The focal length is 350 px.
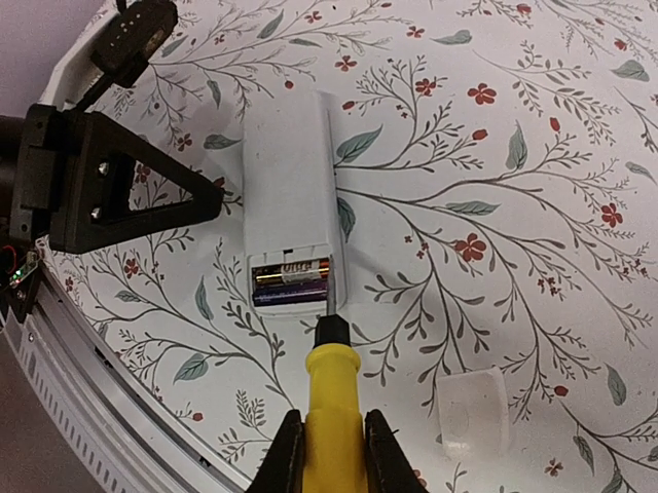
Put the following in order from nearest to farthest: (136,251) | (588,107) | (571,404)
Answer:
(571,404), (588,107), (136,251)

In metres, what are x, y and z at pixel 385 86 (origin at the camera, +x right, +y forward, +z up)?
(0.034, 0.206, 0.100)

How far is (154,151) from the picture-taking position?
15.9 cm

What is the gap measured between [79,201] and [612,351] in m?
0.276

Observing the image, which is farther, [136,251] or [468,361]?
[136,251]

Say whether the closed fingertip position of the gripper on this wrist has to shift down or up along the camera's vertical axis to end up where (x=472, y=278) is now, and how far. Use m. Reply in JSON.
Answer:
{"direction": "up", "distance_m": 0.035}

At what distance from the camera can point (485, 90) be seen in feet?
0.612

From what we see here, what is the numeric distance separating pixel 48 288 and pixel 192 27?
293mm

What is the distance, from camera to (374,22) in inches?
8.60

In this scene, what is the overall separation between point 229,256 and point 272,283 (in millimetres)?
44

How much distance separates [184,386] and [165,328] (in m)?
0.042

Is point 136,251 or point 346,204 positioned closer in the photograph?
point 346,204

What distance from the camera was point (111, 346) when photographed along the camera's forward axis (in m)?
0.230

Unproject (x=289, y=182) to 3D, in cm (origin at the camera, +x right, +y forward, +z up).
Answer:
(-2.3, 19.2, 3.5)

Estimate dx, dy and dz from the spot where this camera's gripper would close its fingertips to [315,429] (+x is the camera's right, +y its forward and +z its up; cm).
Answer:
(-0.5, -1.2, 0.5)

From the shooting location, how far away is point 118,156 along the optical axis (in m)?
0.153

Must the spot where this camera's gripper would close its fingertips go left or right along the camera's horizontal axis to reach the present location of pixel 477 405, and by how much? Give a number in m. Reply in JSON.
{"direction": "right", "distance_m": 0.072}

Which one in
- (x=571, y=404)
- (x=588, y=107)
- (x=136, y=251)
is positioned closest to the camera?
(x=571, y=404)

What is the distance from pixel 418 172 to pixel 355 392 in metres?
0.131

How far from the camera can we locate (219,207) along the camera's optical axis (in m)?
0.185

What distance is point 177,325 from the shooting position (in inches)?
8.46

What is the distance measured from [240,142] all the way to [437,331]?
0.173m

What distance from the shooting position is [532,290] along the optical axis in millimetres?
160

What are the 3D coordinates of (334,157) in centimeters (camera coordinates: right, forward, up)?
(0.2, 20.5, 5.2)

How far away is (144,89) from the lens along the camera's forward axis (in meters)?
0.277

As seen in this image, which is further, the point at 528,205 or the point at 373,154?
the point at 373,154

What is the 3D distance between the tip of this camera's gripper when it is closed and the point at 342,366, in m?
0.019
